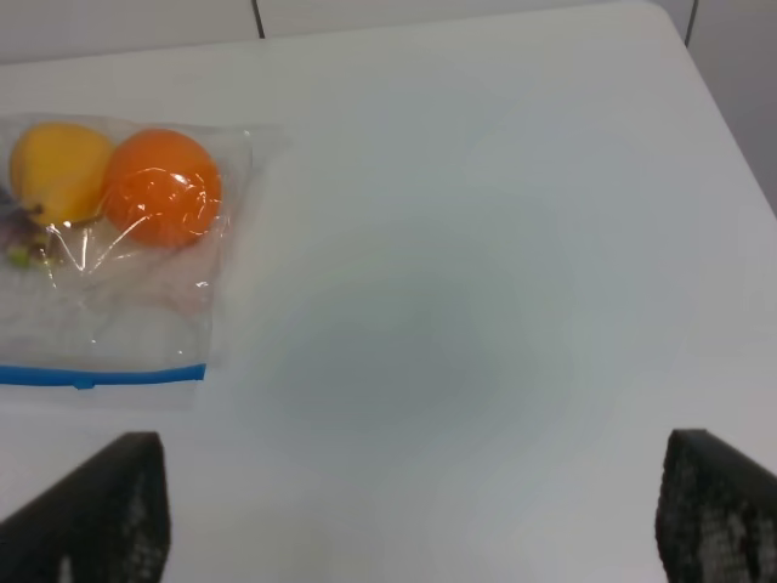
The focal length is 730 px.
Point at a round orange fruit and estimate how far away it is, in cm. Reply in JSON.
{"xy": [163, 181], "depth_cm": 47.0}
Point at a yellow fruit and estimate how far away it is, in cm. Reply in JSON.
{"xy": [57, 158], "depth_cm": 47.4}
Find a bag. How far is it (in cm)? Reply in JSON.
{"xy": [117, 207], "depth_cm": 47.6}
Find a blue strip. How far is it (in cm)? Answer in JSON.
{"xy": [41, 377], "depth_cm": 43.4}
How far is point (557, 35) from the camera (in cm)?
62.8
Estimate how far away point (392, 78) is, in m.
0.611
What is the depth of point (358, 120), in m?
0.578
